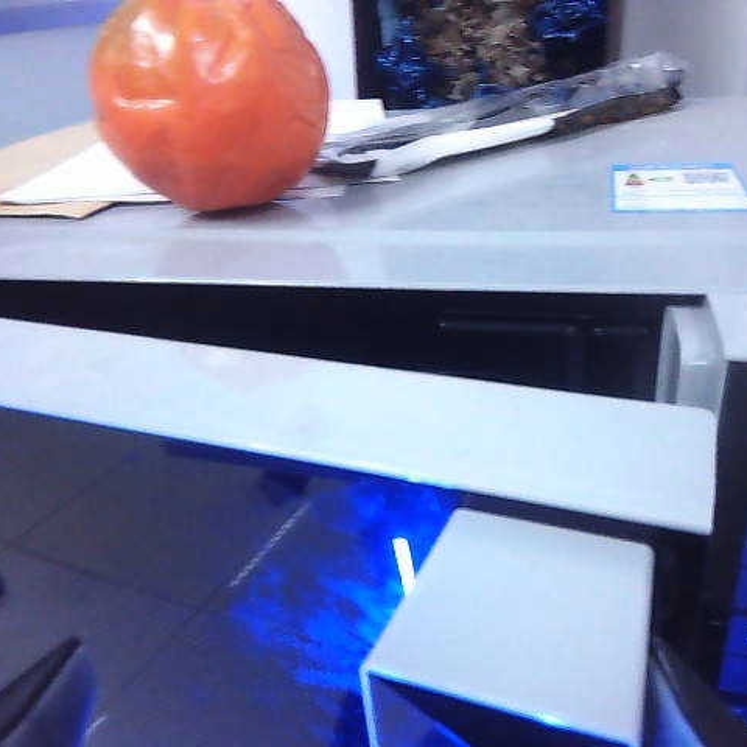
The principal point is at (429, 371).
- Along the camera's axes (x forward, y right, z down), how many cm is the blue-edged sticker from the gripper's fingertips in x, in y, and in z? Make each value positive if it lies on that axis's positive side of the fingertips.
= (17.2, 10.5, -10.6)
